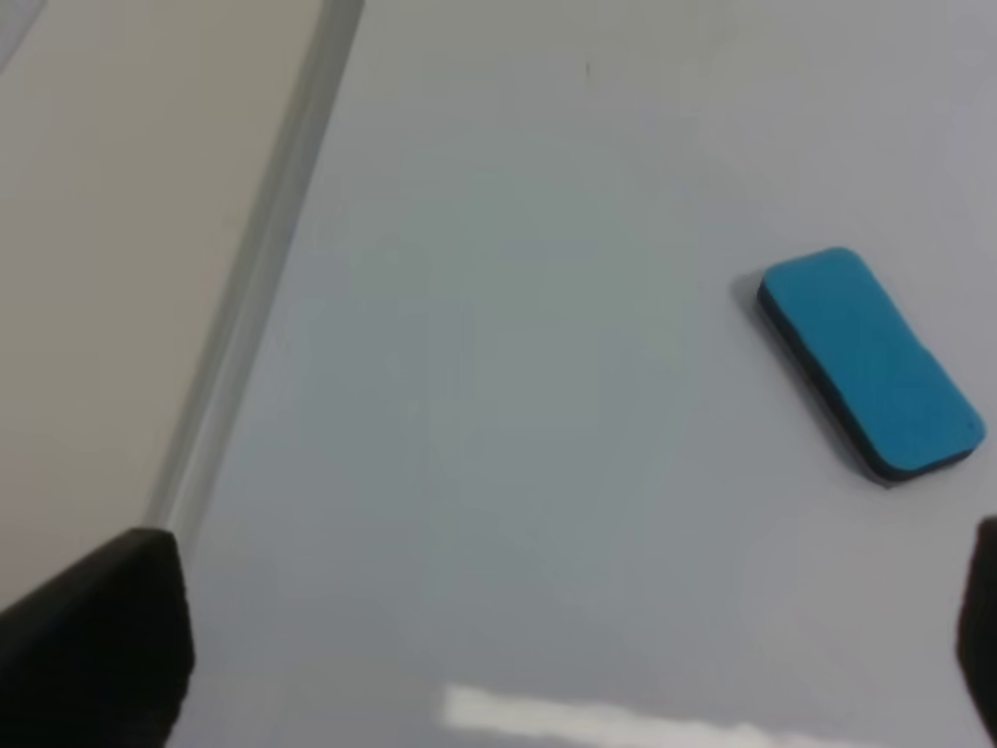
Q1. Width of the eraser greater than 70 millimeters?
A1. No.

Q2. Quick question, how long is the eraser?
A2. About 83 millimeters.

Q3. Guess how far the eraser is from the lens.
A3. About 308 millimeters.

